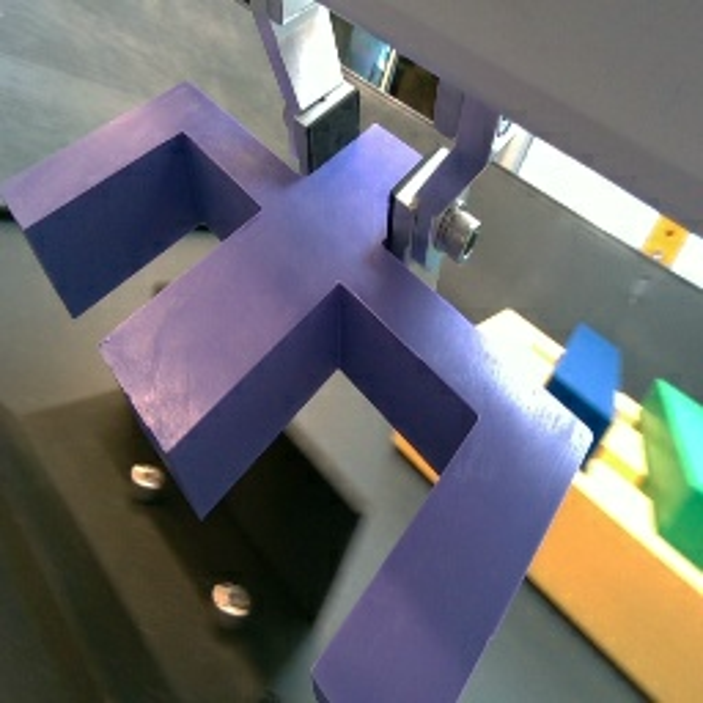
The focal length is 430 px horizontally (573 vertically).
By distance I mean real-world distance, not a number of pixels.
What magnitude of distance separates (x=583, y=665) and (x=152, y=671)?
0.203 meters

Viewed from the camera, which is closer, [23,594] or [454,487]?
[454,487]

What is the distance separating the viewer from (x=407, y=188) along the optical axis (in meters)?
0.111

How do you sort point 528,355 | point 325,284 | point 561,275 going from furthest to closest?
point 561,275, point 528,355, point 325,284

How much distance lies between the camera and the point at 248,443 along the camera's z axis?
0.111 meters

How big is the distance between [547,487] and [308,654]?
0.358ft

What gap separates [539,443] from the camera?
3.59 inches

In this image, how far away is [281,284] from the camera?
109mm

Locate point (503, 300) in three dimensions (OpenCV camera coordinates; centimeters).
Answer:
(19.5, -4.6, 52.0)

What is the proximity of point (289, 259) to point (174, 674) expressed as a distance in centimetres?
9.9

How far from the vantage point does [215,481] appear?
0.107 metres

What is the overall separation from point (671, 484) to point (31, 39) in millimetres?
448

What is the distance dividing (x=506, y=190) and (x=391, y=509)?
1.286 ft

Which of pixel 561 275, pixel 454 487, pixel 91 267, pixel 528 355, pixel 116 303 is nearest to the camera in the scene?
pixel 454 487

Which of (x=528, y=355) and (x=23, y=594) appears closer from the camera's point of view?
(x=23, y=594)

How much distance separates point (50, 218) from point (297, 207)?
0.230 ft

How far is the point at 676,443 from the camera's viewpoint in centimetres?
25.3

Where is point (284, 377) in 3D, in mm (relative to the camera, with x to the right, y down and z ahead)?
(-15, 5, 109)

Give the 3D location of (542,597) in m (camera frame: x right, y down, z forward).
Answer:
(0.111, 0.103, 0.237)

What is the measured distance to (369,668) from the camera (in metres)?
0.071

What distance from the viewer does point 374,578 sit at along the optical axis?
0.254ft

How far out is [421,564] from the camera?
0.079m
